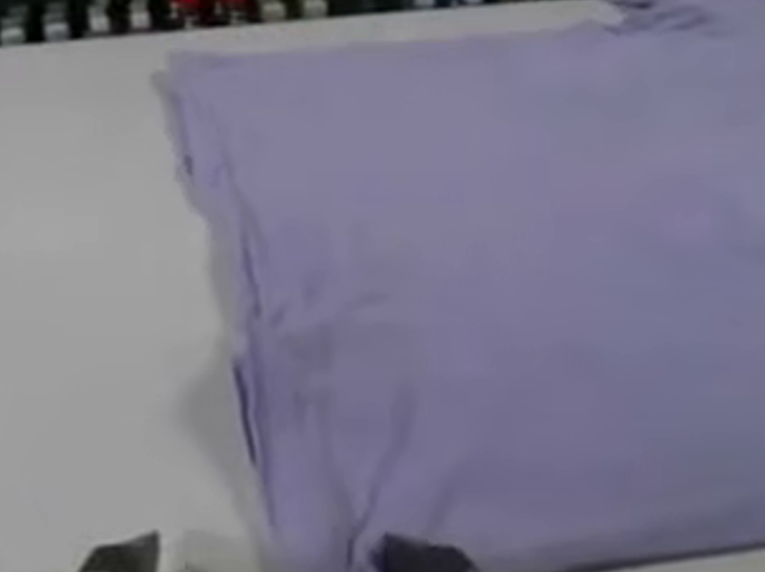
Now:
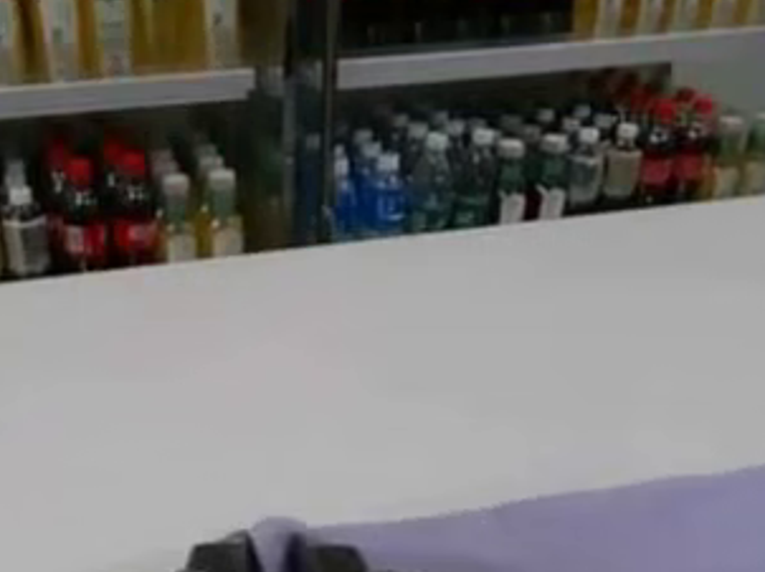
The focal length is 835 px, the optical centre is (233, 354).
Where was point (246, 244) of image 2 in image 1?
hidden
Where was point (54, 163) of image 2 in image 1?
out of view
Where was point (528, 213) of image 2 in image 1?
hidden
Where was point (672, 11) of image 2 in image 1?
out of view
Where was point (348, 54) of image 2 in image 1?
out of view
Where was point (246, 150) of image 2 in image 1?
out of view
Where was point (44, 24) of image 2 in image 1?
out of view
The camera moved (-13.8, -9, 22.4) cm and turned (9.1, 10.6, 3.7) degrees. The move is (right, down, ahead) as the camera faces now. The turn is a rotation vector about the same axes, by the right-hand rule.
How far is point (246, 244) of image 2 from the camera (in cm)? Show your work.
In image 1: hidden, so can't triangulate
Estimated depth ~ 129.3 cm
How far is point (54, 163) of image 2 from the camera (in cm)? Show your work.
In image 1: out of view, so can't triangulate
Estimated depth ~ 117.5 cm
